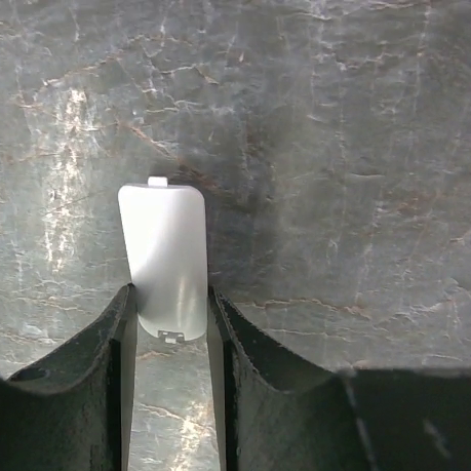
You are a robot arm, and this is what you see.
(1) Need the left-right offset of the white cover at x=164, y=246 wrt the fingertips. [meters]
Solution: 0.002 m left
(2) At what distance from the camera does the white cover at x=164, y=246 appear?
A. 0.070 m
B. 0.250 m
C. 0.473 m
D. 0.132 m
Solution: D. 0.132 m
